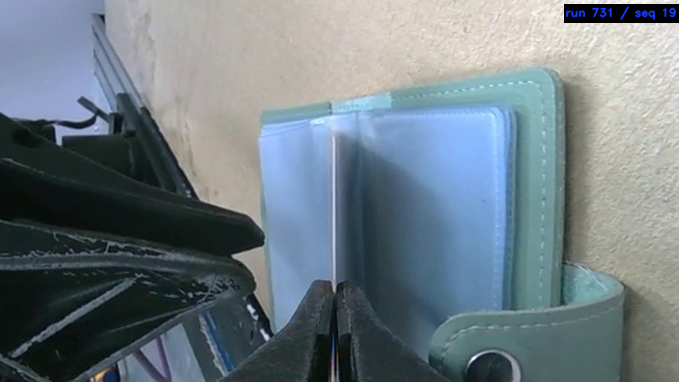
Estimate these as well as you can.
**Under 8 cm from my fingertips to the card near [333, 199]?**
Yes

